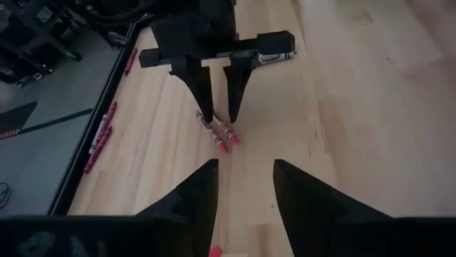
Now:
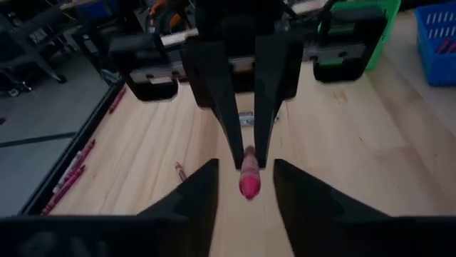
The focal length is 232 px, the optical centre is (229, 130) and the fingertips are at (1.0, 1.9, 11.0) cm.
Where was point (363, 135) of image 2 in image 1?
[390, 55]
